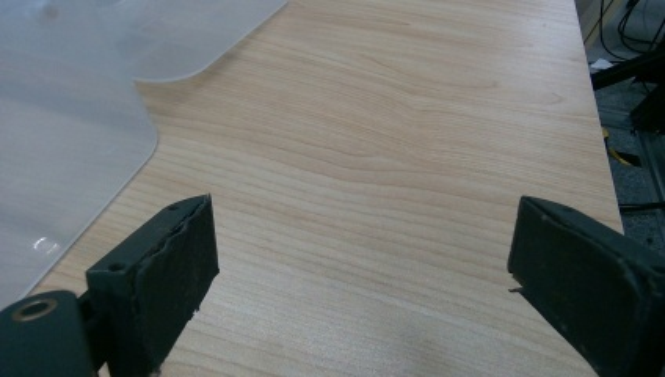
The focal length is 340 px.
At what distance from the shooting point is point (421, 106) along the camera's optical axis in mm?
219

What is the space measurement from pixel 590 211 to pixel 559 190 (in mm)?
17

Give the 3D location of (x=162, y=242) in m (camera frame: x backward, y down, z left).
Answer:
(-0.070, 0.011, 0.035)

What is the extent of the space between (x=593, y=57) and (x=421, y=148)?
1.548m

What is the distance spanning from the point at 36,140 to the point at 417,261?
21.7 centimetres

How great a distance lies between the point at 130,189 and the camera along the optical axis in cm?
17.5

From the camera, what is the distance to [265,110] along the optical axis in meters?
0.213

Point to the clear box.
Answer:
(71, 134)

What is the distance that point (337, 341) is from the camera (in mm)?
133

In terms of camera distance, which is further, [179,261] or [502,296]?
[502,296]

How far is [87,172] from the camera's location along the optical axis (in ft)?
0.585

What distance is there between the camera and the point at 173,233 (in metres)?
0.074

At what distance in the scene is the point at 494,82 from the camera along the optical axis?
9.28 inches

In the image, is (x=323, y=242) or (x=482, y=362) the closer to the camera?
(x=482, y=362)

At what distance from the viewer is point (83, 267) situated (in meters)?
0.149

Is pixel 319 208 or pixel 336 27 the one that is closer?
pixel 319 208

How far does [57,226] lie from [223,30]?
0.605 feet

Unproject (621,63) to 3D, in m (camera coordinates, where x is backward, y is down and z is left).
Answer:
(-1.054, -0.387, -0.903)
